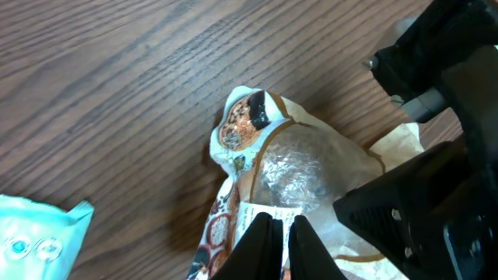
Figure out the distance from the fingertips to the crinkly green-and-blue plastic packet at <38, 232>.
It measures 16 cm.
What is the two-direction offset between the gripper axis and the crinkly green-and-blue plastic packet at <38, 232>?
You'd move 14 cm to the left and 6 cm down.
